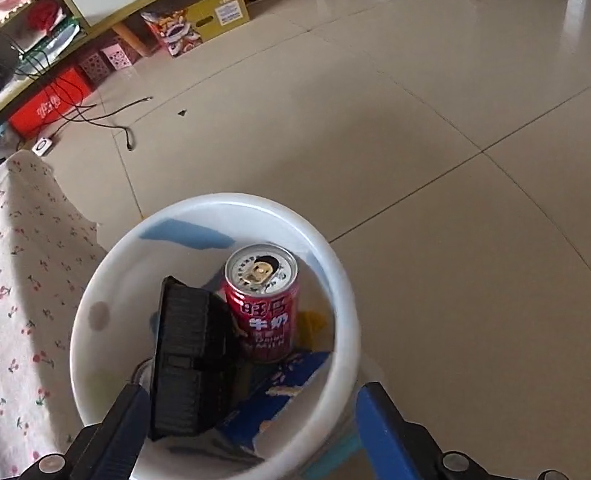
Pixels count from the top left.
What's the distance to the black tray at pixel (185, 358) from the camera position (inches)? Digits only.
8.8
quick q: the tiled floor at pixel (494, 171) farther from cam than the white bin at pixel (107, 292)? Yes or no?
yes
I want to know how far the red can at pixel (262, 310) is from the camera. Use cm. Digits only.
23.4
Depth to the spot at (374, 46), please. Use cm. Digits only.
81.9
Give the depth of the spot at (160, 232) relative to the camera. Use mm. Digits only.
247
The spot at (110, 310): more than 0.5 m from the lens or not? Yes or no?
no
